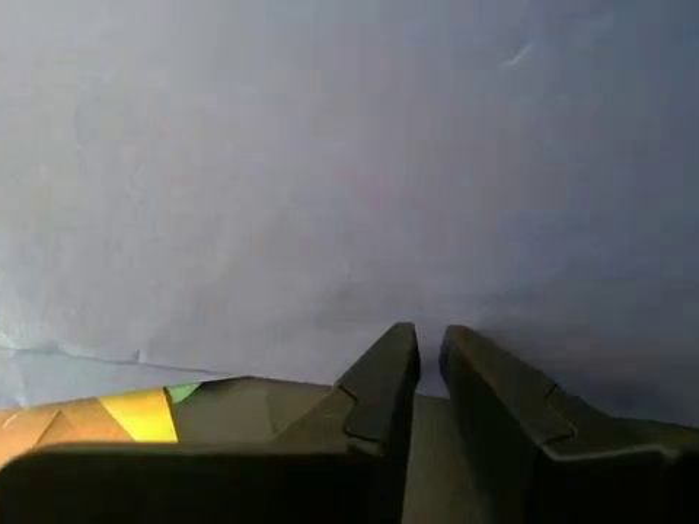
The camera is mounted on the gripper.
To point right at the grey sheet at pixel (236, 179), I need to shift 2 inches left and 1 inch up.
